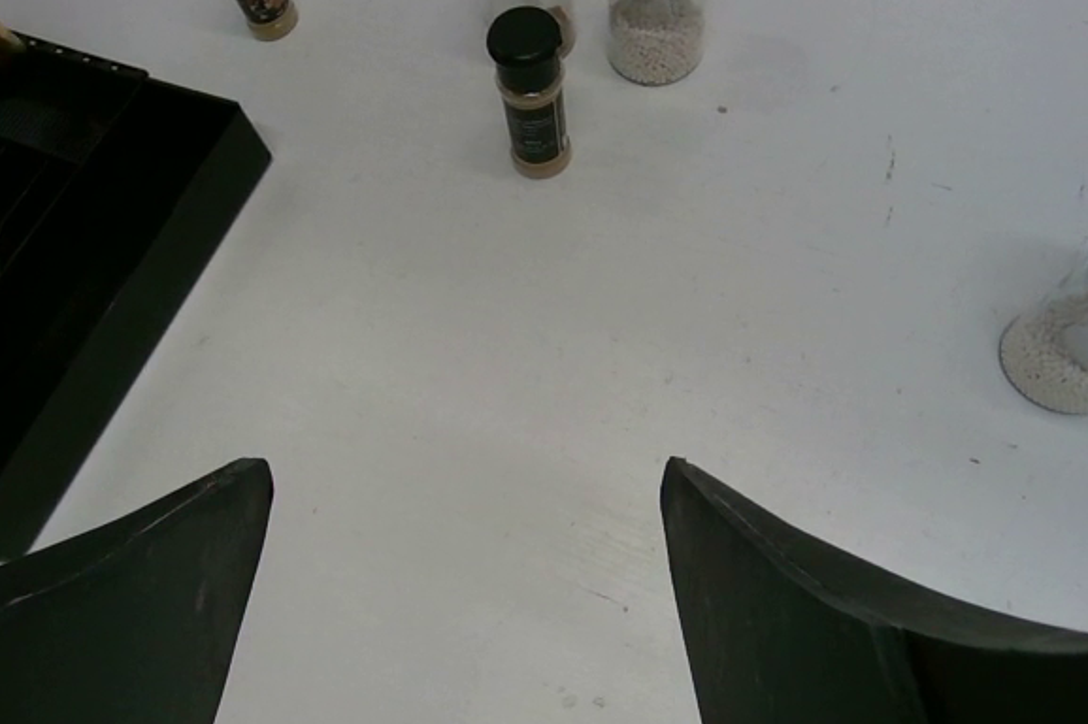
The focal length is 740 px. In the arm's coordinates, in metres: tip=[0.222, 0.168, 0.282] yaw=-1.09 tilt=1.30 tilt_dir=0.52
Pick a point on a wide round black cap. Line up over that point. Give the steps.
Wide round black cap: at (525, 34)
Where the gripper would land: (563, 623)
Error right in the image: about -0.002 m
Error up in the image: about 0.294 m
Image right, in the arm's axes = (cos(yaw), sin(yaw)) = (cos(-1.09), sin(-1.09)) = (0.462, -0.887)
Image up, in the arm's axes = (-sin(yaw), cos(yaw)) = (0.887, 0.462)
Move = error right * image right + error up * image up = -0.002 * (0.462, -0.887) + 0.294 * (0.887, 0.462) = (0.260, 0.138) m
Target = tip + move = (0.222, 0.168) + (0.260, 0.138) = (0.482, 0.306) m
Length of the move = sqrt(0.260^2 + 0.138^2) = 0.294 m
Already lined up (within 0.02 m)? 0.294 >= 0.02, so no
